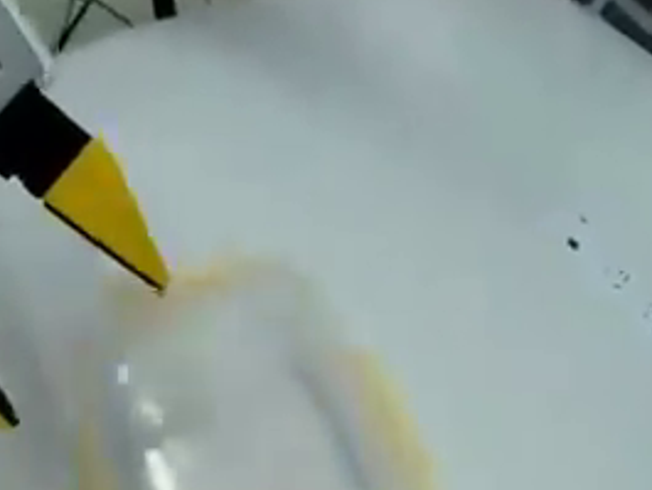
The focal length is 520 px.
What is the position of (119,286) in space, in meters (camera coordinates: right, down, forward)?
(-0.124, 0.023, 0.297)

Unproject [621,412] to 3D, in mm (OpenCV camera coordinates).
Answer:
(187, 87, 272)

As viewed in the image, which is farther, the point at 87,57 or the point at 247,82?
the point at 87,57

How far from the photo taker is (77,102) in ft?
1.48

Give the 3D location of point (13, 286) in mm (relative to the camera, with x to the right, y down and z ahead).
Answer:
(-199, 21, 292)

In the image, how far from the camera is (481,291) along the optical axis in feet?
1.05

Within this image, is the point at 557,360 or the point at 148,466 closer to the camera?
the point at 148,466

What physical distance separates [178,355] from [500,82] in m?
0.45

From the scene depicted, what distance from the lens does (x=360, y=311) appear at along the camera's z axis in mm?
300

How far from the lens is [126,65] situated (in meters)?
0.50

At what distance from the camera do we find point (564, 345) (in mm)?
300

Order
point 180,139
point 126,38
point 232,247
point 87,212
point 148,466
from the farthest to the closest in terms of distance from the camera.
point 126,38 → point 180,139 → point 232,247 → point 148,466 → point 87,212

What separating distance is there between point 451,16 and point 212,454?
64.3 cm

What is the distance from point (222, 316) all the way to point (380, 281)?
97mm

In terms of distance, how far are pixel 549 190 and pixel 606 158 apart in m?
0.12

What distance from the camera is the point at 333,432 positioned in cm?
24.7

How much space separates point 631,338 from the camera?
0.31m

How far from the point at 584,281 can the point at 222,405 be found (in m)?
0.26

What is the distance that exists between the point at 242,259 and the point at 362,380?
0.11 meters

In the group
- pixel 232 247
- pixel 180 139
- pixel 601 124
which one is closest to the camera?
pixel 232 247

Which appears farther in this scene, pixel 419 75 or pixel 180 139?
pixel 419 75

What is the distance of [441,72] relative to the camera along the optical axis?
52.3 cm

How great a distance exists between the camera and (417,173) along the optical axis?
395mm
